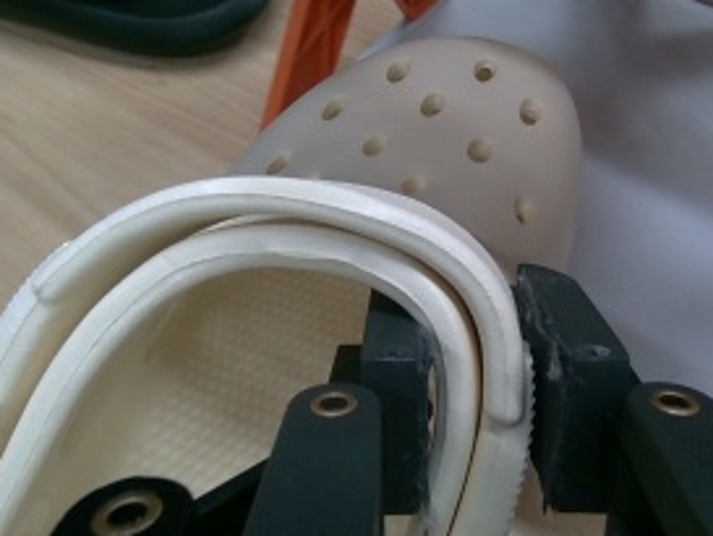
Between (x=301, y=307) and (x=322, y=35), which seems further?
(x=322, y=35)

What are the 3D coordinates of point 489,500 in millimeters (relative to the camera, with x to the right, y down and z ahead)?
(19, 34, 80)

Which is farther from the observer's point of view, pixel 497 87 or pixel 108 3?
pixel 108 3

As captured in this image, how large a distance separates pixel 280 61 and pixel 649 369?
6.70 inches

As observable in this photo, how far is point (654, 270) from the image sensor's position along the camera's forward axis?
196 millimetres

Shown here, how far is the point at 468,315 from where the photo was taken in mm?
86

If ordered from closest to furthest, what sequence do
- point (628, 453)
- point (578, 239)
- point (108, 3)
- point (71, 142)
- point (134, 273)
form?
point (628, 453)
point (134, 273)
point (578, 239)
point (71, 142)
point (108, 3)

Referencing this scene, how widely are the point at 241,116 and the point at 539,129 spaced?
0.148 m

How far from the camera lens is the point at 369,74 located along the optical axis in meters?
0.171

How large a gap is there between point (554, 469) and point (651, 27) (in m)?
0.277

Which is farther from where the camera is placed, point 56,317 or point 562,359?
point 56,317

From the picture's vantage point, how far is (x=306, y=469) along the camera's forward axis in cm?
6.0

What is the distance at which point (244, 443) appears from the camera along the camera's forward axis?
13.8 centimetres

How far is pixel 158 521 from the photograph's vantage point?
5.8 cm

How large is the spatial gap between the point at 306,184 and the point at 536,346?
0.140ft

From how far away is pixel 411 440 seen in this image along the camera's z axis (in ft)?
0.254

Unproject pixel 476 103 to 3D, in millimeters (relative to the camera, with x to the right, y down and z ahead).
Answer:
(34, -46, 159)

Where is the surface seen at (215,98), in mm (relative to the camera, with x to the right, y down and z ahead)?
(-63, -77, 268)

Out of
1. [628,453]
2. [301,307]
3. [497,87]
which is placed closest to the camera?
[628,453]

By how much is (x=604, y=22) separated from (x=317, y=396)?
0.281 meters

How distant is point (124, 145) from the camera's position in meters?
0.254

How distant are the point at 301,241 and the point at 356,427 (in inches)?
1.29

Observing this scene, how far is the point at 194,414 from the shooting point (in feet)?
0.445
